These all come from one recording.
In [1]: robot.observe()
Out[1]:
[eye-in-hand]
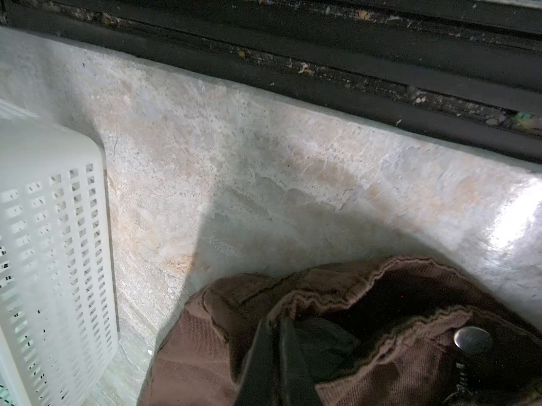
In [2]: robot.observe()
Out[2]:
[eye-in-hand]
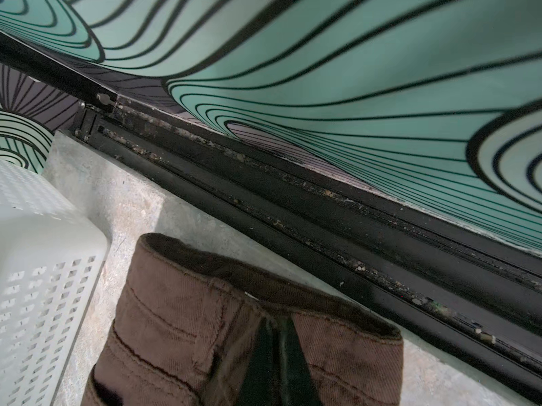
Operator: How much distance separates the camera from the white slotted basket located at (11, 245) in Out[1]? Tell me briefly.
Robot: Its depth is about 0.147 m.
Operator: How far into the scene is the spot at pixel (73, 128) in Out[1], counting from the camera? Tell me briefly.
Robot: 0.217 m from the camera.
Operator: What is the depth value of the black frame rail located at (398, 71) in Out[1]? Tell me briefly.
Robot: Close to 0.127 m.
